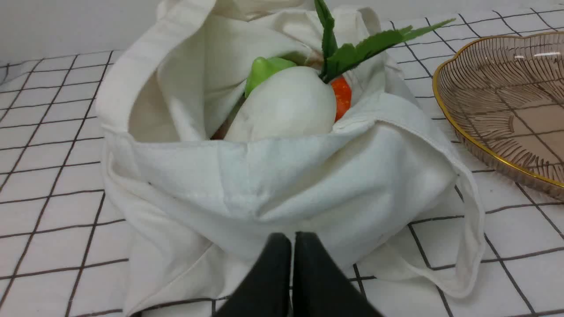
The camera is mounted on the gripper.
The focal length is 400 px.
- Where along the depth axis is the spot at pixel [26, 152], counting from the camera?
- Approximately 382 mm
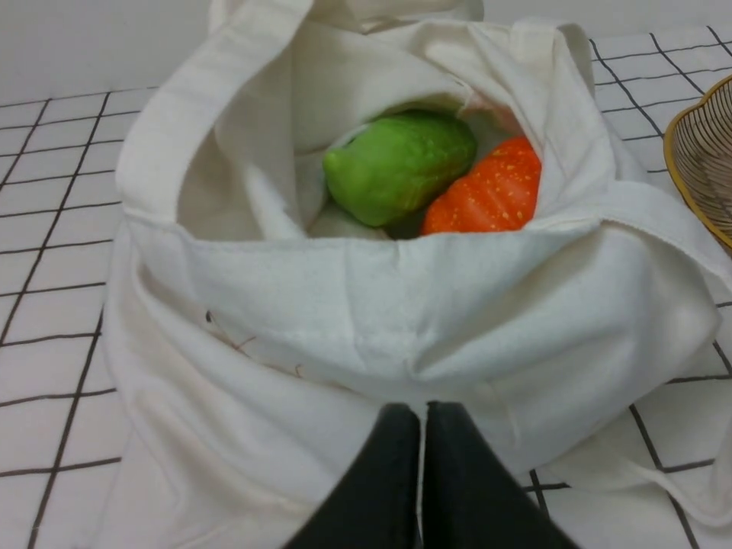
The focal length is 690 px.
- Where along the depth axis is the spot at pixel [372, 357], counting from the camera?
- Approximately 179 mm
